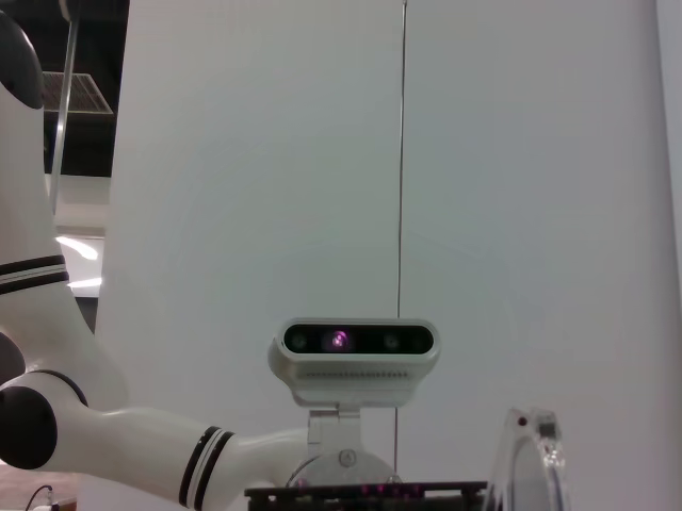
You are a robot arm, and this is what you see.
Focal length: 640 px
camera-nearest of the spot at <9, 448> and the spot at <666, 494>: the spot at <9, 448>
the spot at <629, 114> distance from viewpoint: 862 millimetres
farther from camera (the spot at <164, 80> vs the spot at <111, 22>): the spot at <111, 22>
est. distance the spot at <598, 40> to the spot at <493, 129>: 193 millimetres
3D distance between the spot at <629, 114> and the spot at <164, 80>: 614 millimetres
